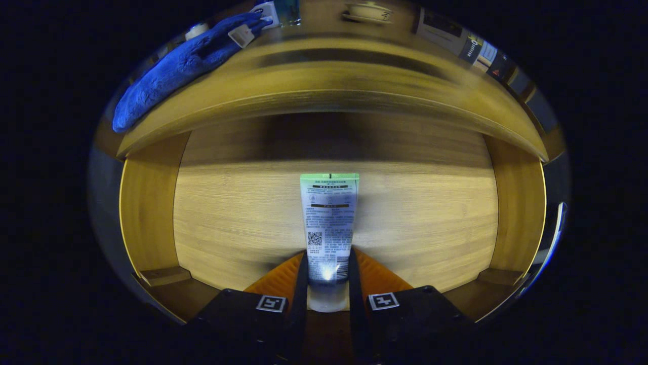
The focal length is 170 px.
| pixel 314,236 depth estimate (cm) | 10.6 |
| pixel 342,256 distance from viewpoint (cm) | 10.8 |
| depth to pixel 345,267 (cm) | 10.9 |
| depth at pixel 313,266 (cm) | 10.9 |
